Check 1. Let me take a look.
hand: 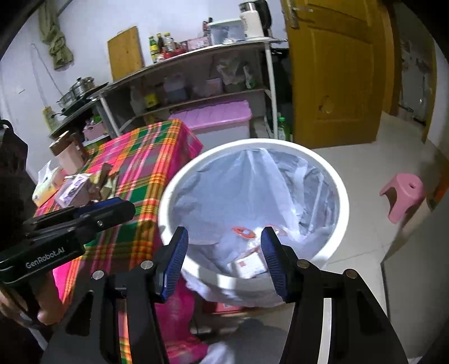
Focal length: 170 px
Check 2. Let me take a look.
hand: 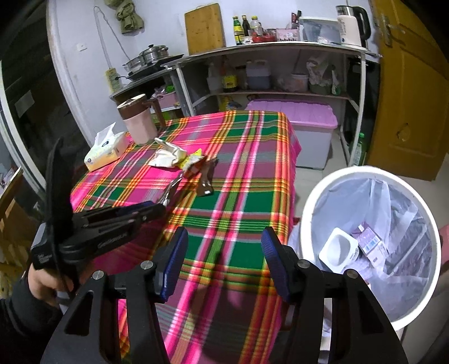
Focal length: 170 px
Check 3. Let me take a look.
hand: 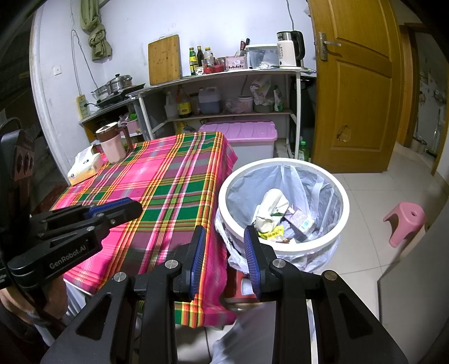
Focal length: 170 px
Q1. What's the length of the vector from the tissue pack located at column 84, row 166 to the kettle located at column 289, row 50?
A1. It's about 106.9 centimetres.

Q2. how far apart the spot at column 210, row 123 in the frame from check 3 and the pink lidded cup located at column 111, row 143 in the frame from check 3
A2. They're about 92.0 centimetres apart.

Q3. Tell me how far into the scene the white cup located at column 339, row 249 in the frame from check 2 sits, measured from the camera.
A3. The camera is 22.7 centimetres from the white cup located at column 339, row 249 in the frame from check 2.

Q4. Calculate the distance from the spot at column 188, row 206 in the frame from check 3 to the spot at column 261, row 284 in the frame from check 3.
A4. Roughly 25.8 centimetres in a straight line.

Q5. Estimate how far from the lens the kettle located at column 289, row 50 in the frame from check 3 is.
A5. 64.1 centimetres or so.

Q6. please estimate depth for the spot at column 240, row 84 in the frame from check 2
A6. The spot at column 240, row 84 in the frame from check 2 sits about 107.2 centimetres away.

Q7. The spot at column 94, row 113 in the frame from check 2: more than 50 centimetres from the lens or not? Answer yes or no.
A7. Yes

